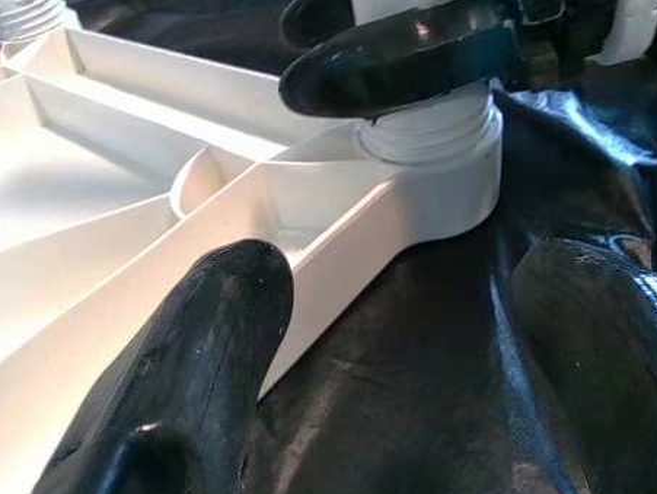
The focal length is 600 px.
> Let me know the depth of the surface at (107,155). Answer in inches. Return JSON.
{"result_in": 11.1}
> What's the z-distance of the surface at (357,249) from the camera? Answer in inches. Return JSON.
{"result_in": 7.2}
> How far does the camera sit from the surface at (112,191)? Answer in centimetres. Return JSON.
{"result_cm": 25.7}
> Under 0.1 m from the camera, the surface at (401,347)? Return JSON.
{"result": false}
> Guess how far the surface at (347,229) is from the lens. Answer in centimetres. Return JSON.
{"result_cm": 17.6}
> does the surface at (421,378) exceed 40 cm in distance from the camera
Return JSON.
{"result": false}
